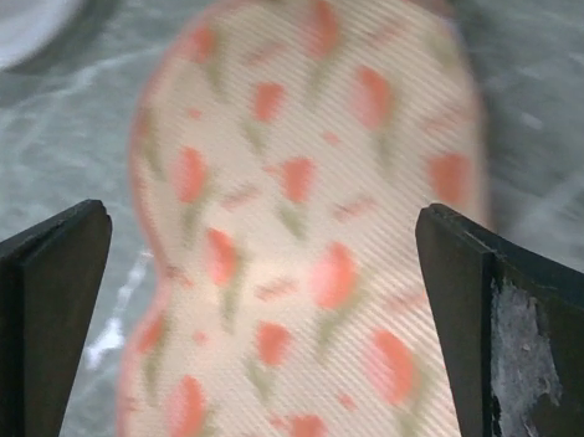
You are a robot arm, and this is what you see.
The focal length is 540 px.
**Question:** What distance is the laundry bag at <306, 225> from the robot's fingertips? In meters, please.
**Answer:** 0.109 meters.

